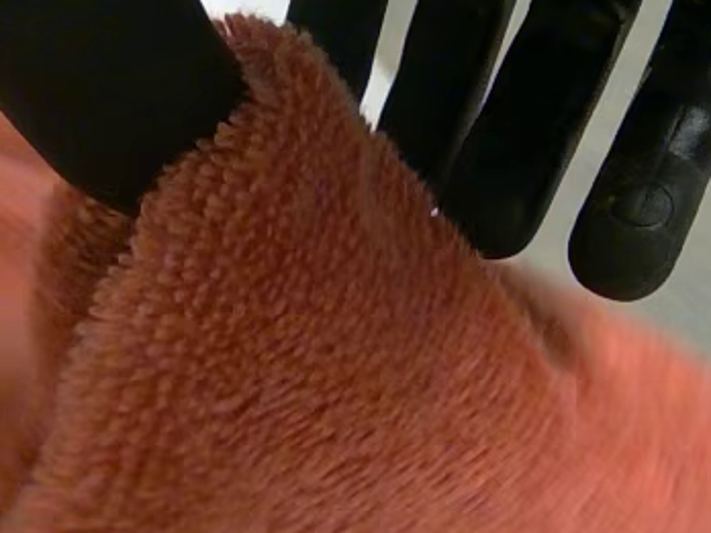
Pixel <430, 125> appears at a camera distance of 14 centimeters.
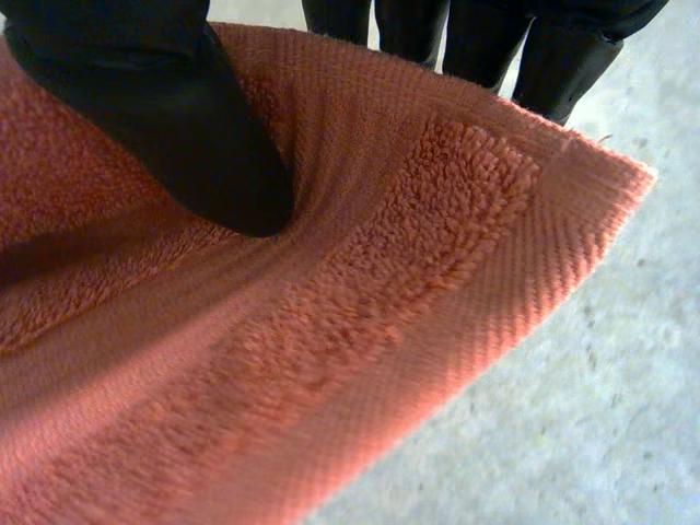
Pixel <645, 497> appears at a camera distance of 68 centimeters.
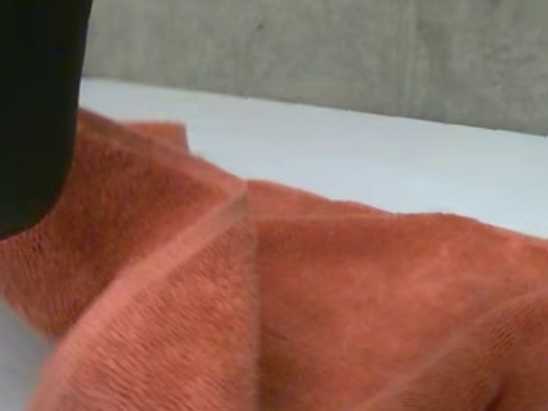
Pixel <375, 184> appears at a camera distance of 56 centimeters.
